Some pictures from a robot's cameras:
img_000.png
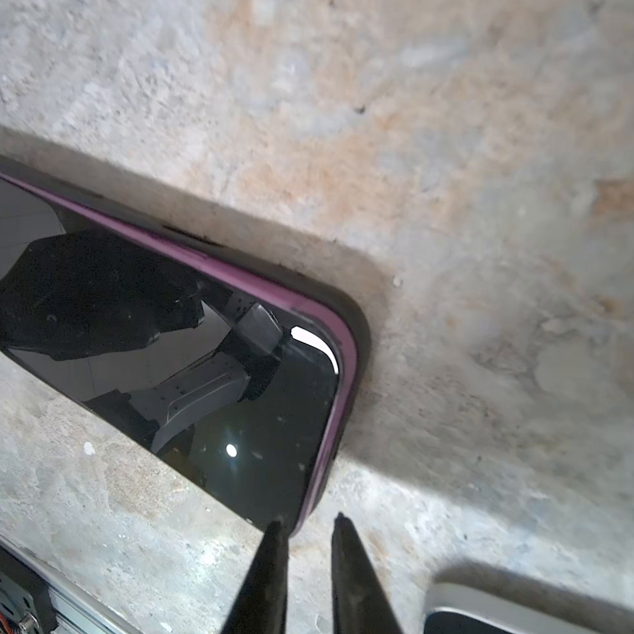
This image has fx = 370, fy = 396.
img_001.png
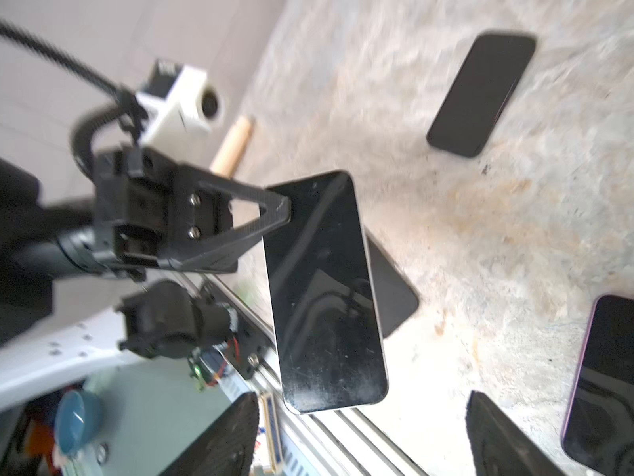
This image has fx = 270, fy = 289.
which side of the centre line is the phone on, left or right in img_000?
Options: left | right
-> left
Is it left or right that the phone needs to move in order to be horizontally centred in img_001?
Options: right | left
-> left
